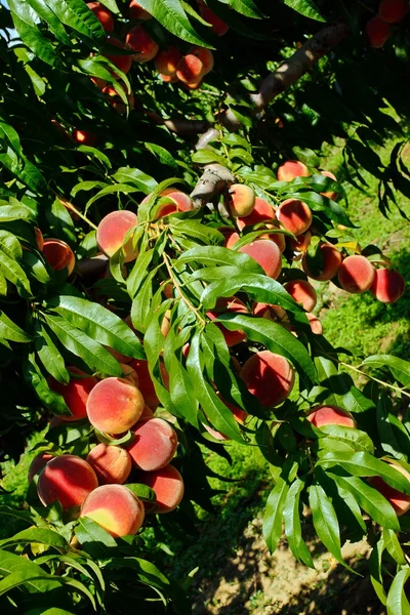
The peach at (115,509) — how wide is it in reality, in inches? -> 2.7
